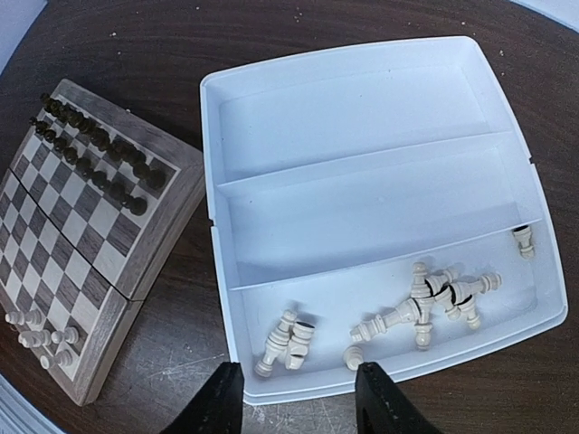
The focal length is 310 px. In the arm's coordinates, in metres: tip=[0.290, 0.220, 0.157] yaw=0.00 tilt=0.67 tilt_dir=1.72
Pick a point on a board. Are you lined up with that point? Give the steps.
Board: pixel (83, 259)
Going straight down, the gripper lands at: (320, 328)
Error right in the picture ≈ -0.218 m
Error up in the picture ≈ 0.051 m
Picture right, in the arm's axes = (cos(yaw), sin(yaw)) = (cos(0.00), sin(0.00)) = (1.000, 0.000)
Picture up, in the arm's axes = (-sin(yaw), cos(yaw)) = (0.000, 1.000)
Move = error right · picture right + error up · picture up = -0.218 · (1.000, 0.000) + 0.051 · (0.000, 1.000) = (-0.218, 0.051) m
Goal = tip + move = (0.290, 0.220) + (-0.218, 0.051) = (0.072, 0.271) m
Distance to move = √((-0.218)² + 0.051²) = 0.224 m
Lined up (within 0.02 m)? 0.224 ≥ 0.02, so no
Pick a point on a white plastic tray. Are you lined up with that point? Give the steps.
White plastic tray: pixel (360, 162)
Going straight down, the gripper lands at: (320, 328)
Error right in the picture ≈ 0.038 m
Error up in the picture ≈ 0.129 m
Picture right, in the arm's axes = (cos(yaw), sin(yaw)) = (cos(0.00), sin(0.00)) = (1.000, 0.000)
Picture up, in the arm's axes = (-sin(yaw), cos(yaw)) = (0.000, 1.000)
Move = error right · picture right + error up · picture up = 0.038 · (1.000, 0.000) + 0.129 · (0.000, 1.000) = (0.038, 0.129) m
Goal = tip + move = (0.290, 0.220) + (0.038, 0.129) = (0.328, 0.349) m
Distance to move = √(0.038² + 0.129²) = 0.134 m
Lined up (within 0.02 m)? 0.134 ≥ 0.02, so no
